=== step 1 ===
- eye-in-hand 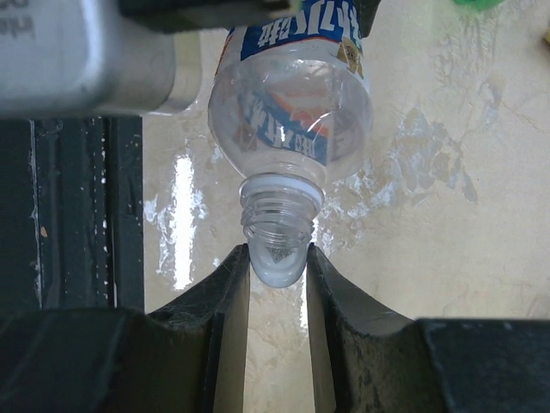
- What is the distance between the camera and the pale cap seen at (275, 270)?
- approximately 0.14 metres
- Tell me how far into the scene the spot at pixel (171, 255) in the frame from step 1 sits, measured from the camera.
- approximately 0.33 metres
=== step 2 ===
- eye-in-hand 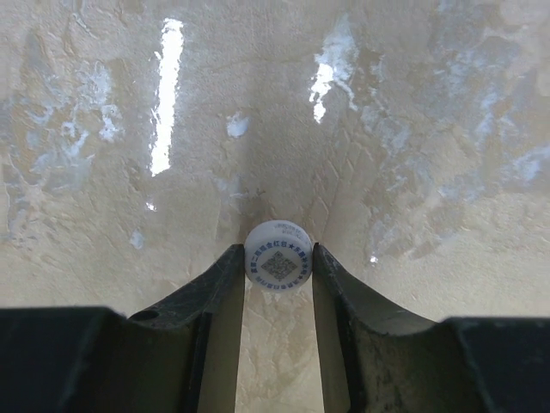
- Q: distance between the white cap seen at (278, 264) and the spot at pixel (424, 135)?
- approximately 0.08 metres
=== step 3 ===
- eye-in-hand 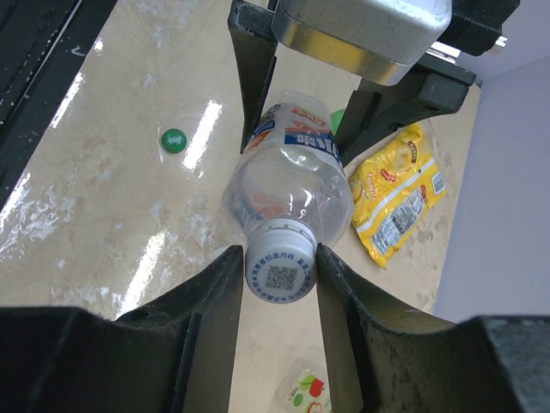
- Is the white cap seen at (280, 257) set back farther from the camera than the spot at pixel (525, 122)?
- nope
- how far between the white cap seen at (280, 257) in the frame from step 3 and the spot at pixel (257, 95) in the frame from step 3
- approximately 0.10 metres
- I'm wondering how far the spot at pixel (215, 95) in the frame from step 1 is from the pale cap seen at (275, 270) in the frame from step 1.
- approximately 0.08 metres
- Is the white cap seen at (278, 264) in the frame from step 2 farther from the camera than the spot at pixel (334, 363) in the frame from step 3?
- yep
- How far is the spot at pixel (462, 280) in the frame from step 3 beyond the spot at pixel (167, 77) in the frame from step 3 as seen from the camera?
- approximately 0.22 metres
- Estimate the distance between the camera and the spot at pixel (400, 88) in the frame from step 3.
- approximately 0.17 metres
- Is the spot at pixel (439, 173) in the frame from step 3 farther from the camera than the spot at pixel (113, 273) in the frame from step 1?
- yep
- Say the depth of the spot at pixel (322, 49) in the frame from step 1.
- approximately 0.12 metres
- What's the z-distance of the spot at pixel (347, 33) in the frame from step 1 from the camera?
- approximately 0.13 metres
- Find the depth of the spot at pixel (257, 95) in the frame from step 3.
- approximately 0.19 metres
